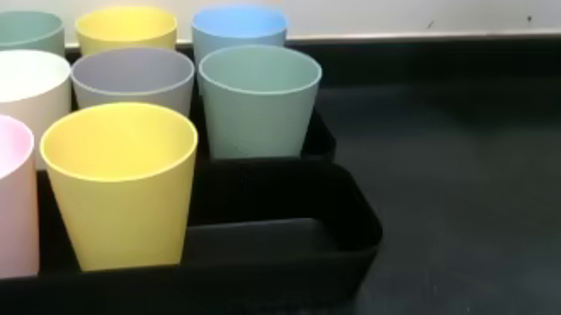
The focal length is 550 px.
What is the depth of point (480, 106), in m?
0.556
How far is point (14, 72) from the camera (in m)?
0.382
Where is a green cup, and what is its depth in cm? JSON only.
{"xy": [7, 31], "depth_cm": 45.0}
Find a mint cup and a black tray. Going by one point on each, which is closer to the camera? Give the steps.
Mint cup: at (259, 77), depth ≈ 41.3 cm
Black tray: at (286, 230), depth ≈ 35.7 cm
Compare the depths: 35.7 < 41.3
Closer: black tray
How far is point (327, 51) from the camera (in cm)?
52.7
